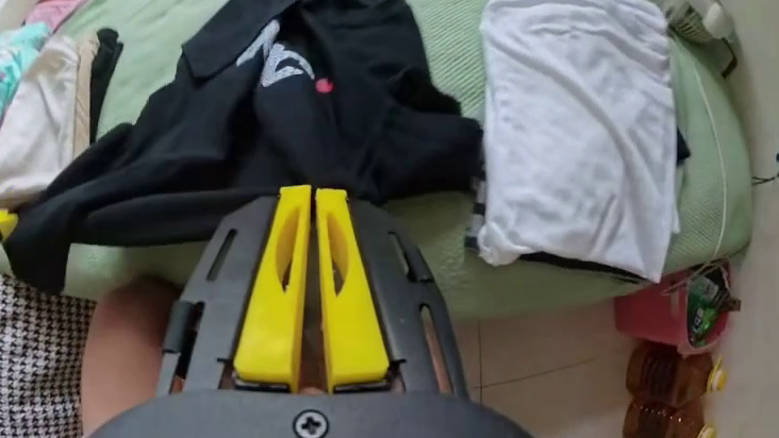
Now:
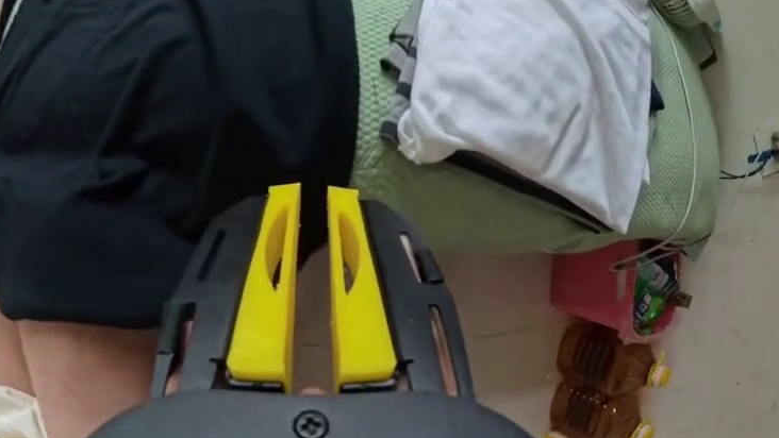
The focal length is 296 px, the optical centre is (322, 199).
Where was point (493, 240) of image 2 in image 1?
[554, 304]
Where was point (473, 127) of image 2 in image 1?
[534, 237]
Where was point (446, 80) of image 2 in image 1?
[511, 201]
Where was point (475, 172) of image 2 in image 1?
[536, 261]
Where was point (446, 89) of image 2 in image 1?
[512, 208]
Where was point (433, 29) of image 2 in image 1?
[498, 156]
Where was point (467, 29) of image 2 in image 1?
[524, 151]
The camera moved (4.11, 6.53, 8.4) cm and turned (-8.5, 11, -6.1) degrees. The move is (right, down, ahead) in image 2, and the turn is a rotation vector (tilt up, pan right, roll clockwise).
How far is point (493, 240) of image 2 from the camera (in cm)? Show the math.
Same point in image 1: (554, 304)
Lens distortion: too large to triangulate
Estimated depth ≈ 25.3 cm
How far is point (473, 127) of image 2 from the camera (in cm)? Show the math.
Same point in image 1: (534, 237)
Lens distortion: too large to triangulate
Estimated depth ≈ 18.6 cm
